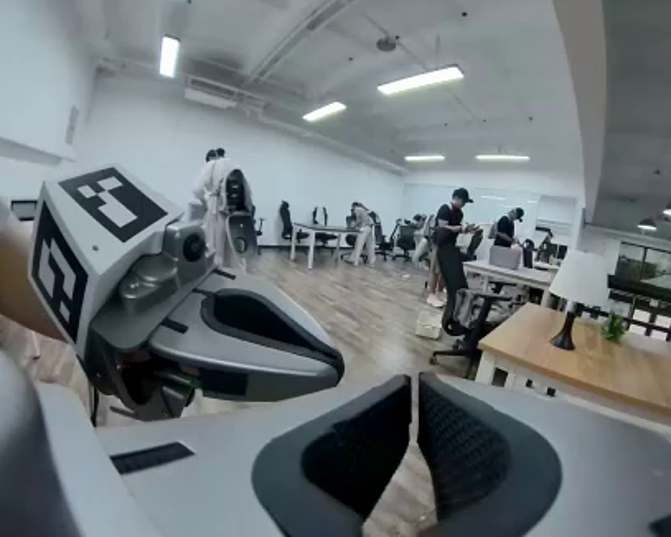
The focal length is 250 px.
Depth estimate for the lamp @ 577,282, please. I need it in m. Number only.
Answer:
0.589
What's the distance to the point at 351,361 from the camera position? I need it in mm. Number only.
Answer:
2081
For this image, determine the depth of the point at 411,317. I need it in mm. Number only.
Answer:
3096
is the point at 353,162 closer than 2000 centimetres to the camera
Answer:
yes
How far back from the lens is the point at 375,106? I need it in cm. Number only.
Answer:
525.9
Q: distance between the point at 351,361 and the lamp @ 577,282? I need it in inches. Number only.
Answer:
70.7
